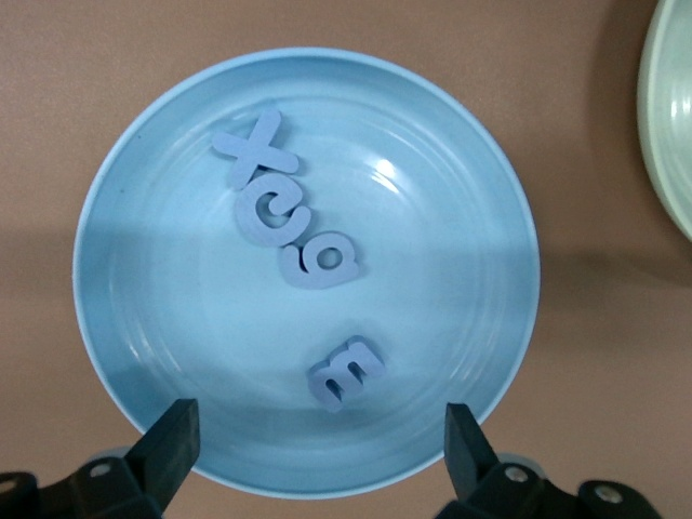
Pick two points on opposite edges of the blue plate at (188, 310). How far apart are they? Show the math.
Real size: about 19.3 cm
Edges: (121, 137), (493, 406)
Apparent size = sqrt((493 - 121)^2 + (406 - 137)^2) = 459 px
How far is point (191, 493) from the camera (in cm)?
22.2
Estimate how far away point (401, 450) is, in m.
0.205
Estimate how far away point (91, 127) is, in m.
0.183
